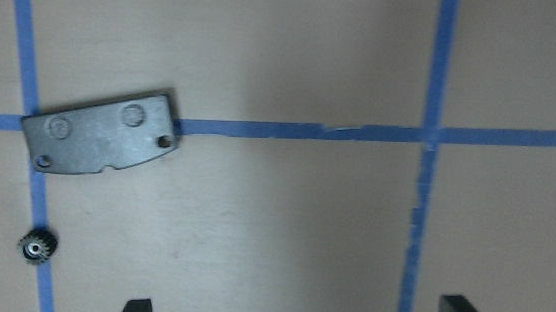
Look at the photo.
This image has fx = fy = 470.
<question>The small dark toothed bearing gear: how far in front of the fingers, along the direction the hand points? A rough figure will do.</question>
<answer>133 millimetres</answer>
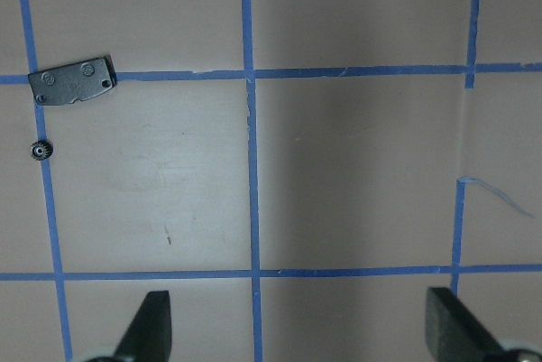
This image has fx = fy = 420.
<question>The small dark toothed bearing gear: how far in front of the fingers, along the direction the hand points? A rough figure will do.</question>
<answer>314 millimetres</answer>
